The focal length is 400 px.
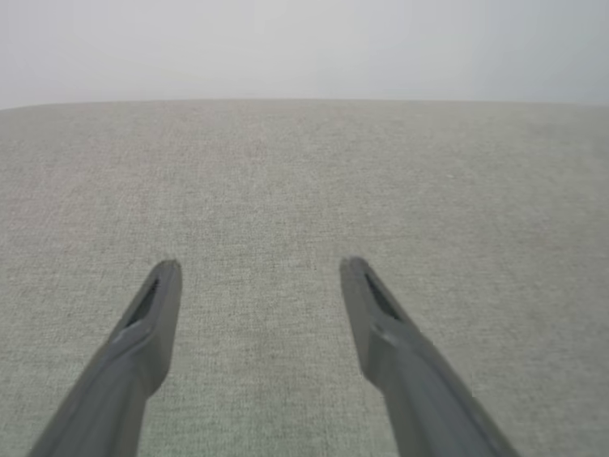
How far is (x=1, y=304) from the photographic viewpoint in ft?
0.617

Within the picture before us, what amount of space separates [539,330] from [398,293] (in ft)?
0.212

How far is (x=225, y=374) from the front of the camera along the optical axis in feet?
0.558

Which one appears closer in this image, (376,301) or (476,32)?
(376,301)

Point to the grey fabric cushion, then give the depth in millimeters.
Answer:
(266, 172), 277 millimeters

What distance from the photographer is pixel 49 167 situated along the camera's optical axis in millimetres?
279

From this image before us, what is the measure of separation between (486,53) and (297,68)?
0.268 metres

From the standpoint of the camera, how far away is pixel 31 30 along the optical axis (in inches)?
17.89

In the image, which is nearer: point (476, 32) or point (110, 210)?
point (110, 210)

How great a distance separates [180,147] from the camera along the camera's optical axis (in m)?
0.304

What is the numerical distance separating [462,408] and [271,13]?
52.6cm

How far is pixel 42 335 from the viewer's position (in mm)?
177

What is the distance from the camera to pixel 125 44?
0.486 meters

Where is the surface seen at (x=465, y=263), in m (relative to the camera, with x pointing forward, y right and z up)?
(0.223, 0.084, -0.018)

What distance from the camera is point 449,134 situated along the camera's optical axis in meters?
0.338

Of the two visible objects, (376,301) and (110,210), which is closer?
(376,301)

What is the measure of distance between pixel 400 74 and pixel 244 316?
1.622ft

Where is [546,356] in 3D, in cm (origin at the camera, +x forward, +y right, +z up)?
(18.9, 10.6, -5.6)
